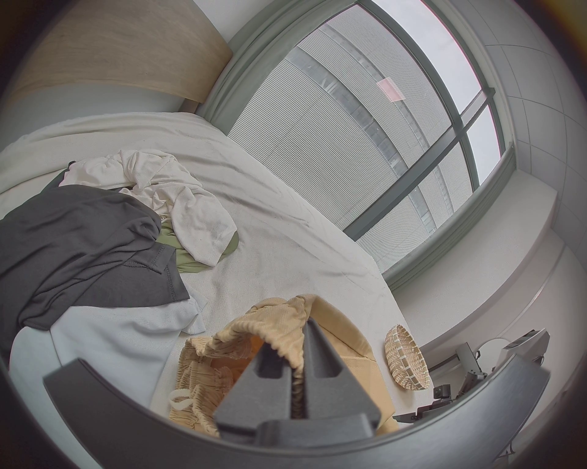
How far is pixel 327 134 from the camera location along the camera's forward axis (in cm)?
104.2

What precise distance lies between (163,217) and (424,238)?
2.082 m

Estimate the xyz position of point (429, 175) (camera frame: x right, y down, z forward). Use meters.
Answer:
(1.257, -0.541, 1.117)

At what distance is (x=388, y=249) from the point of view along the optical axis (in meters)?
1.532

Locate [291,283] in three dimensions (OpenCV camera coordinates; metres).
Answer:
(-0.004, 0.121, 0.382)

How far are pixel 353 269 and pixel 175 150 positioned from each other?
917 millimetres

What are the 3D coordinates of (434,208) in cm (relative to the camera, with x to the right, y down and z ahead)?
(146.6, -26.8, 128.8)

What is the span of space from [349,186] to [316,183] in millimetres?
293

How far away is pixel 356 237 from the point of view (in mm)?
1411

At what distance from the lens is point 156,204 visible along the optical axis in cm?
21.1

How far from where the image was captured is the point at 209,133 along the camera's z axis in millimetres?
698

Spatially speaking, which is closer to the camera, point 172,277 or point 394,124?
point 172,277

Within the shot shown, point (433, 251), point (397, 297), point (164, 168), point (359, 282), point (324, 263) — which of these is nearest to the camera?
point (164, 168)

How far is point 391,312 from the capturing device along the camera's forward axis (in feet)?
2.584

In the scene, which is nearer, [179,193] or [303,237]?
[179,193]

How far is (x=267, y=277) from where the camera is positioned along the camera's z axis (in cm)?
34.2

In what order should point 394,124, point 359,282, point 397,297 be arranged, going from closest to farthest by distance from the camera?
point 359,282
point 394,124
point 397,297

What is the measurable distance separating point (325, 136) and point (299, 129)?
0.200 meters

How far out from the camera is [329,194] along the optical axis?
4.285ft

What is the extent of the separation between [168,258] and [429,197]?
1.882m

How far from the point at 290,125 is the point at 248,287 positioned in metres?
1.133

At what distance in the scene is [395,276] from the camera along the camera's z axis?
1584 millimetres

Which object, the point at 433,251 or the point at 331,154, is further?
the point at 433,251
